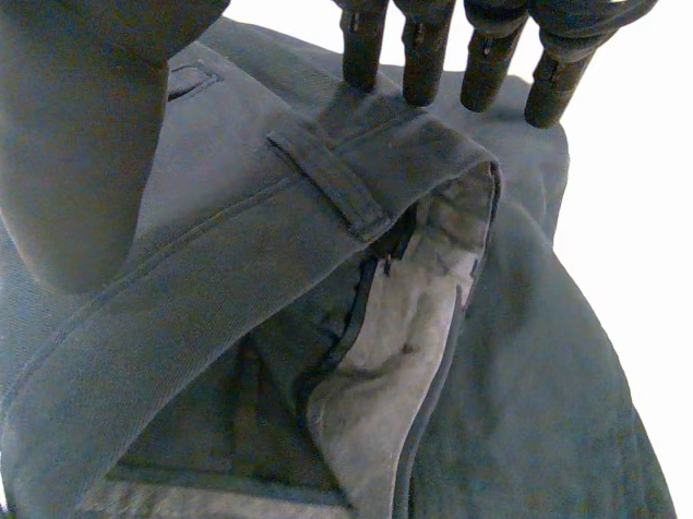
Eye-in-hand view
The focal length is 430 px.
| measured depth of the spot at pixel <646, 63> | 54.9 cm |
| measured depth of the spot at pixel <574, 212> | 41.9 cm |
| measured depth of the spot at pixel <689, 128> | 55.3 cm |
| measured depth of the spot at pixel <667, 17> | 52.0 cm |
